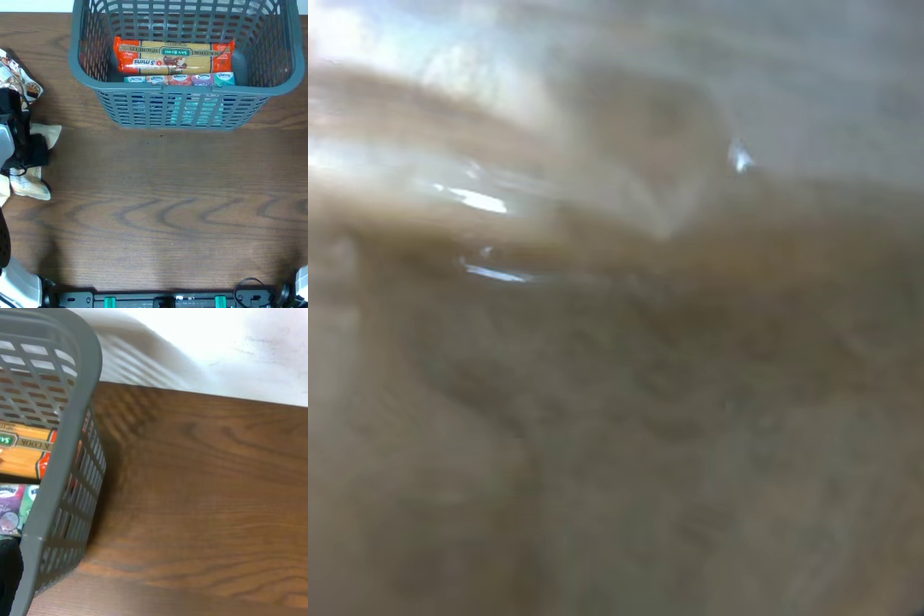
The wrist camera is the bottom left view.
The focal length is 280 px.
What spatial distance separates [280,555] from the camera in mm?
436

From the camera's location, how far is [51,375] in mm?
345

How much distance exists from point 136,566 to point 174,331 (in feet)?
1.20

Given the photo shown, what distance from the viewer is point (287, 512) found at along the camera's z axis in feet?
1.50

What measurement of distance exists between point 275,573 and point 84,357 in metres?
0.41

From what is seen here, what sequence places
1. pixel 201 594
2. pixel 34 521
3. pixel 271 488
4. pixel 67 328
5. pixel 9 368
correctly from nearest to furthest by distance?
1. pixel 34 521
2. pixel 67 328
3. pixel 9 368
4. pixel 201 594
5. pixel 271 488

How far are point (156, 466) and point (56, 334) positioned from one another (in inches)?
11.10

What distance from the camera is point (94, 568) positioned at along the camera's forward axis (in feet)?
1.48

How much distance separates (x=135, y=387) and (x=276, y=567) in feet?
1.35

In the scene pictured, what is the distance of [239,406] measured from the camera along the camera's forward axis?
20.78 inches

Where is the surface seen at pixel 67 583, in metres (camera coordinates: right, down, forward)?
(-0.135, 0.191, 0.446)

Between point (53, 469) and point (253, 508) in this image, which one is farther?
point (253, 508)

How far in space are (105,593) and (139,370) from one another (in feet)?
1.26

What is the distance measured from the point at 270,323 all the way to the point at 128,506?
0.35m

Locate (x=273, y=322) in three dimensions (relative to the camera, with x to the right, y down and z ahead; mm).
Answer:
(159, -186, 356)

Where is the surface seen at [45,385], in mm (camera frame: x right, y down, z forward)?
(-136, -97, 357)

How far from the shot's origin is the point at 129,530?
0.47 metres

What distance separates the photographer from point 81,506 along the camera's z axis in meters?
0.35

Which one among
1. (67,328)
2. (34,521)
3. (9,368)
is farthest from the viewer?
(9,368)

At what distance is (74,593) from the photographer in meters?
0.44

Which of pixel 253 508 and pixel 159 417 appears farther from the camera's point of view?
pixel 159 417

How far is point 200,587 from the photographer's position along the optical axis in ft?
1.41

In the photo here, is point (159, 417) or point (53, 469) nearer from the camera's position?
point (53, 469)
